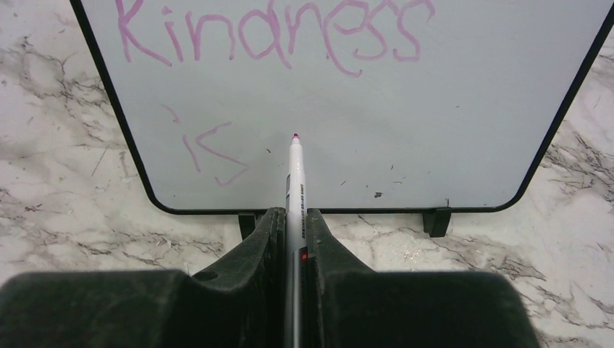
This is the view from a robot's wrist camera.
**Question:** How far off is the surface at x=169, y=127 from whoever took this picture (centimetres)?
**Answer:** Maybe 21 cm.

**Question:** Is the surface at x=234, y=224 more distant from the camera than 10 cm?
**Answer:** yep

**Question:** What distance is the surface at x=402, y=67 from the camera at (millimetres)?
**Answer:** About 191 mm.

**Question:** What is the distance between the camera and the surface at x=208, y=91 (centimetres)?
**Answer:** It's 20 cm away.

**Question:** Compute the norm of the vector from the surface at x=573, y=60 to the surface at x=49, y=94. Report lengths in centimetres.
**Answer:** Roughly 43 cm in a straight line.

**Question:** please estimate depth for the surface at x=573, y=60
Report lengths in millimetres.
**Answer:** About 187 mm.

